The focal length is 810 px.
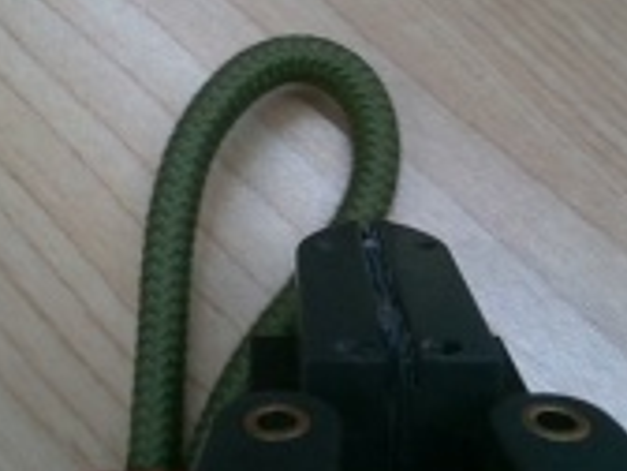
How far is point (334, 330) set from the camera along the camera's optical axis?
8.1 cm

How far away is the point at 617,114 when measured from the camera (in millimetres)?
125

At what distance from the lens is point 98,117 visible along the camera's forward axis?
0.13 metres

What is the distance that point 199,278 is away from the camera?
119 mm

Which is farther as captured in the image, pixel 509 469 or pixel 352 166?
pixel 352 166

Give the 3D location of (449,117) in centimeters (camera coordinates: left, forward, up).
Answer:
(-2.1, 12.5, 1.8)

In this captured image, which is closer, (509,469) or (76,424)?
(509,469)

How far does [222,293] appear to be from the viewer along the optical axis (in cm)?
11.8

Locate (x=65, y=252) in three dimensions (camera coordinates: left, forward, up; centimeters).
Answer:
(3.7, 12.1, -0.3)

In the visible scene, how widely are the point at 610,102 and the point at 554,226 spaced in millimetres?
22

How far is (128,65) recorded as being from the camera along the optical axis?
12.9cm

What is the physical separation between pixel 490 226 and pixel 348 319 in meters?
0.04

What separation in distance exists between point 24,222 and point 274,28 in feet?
0.16

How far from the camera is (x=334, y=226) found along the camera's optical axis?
112 mm

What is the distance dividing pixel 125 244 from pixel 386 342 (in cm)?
5.5

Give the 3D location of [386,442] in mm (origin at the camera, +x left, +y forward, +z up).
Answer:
(-7, 77, -20)

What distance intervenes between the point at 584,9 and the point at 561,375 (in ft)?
0.19

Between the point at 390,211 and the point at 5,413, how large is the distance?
6.3 cm

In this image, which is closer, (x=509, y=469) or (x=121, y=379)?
(x=509, y=469)

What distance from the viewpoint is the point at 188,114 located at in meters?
0.12

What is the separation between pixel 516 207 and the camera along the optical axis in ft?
0.40
